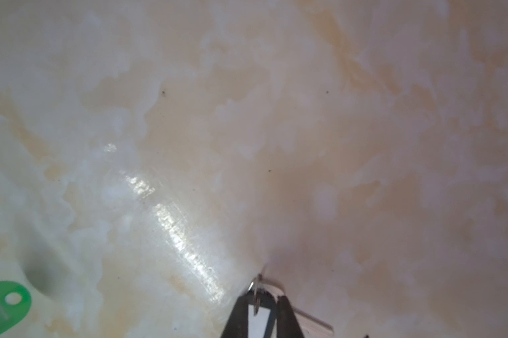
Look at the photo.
- A point further along the ray from the black oblong plastic tag at [259, 335] past the green tag at [2, 308] lies on which side of the green tag at [2, 308], right or left?
= left
- From the camera's viewpoint, would 'go right of the black oblong plastic tag at [259, 335]' be a good hint for finding the green tag at [2, 308]?
= no
